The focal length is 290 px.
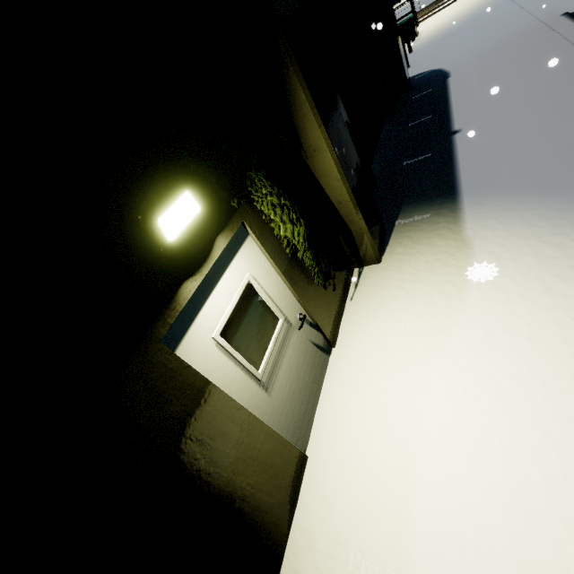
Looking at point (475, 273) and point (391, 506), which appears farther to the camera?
point (391, 506)

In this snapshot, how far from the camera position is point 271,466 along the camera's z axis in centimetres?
287

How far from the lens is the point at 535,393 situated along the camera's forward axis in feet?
9.00

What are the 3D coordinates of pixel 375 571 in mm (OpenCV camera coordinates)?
(755, 2432, 2451)

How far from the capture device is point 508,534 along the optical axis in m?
2.22

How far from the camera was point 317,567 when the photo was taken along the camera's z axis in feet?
8.73

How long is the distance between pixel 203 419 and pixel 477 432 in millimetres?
2566

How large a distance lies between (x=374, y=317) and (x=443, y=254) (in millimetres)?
1524

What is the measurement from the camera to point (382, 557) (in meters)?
2.49

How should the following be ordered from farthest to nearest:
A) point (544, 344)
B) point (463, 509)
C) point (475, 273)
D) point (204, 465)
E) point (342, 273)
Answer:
1. point (342, 273)
2. point (544, 344)
3. point (463, 509)
4. point (204, 465)
5. point (475, 273)

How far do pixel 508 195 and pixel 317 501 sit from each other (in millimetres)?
5307

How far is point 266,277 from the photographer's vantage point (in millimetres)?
3275

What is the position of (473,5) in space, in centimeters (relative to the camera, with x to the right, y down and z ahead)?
(1040, -1564, 1597)

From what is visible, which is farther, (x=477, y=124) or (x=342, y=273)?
(x=477, y=124)

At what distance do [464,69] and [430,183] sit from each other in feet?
23.3

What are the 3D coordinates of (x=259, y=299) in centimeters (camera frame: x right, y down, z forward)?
(-30, 13, 316)

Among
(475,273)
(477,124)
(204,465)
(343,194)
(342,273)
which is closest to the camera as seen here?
(475,273)

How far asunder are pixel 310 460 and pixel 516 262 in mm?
3649

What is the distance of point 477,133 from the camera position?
654 cm

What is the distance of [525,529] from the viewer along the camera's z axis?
2.21m

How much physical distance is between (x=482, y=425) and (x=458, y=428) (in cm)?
21

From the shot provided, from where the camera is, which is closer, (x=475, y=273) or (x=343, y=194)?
(x=475, y=273)

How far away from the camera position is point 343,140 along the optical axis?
431 centimetres
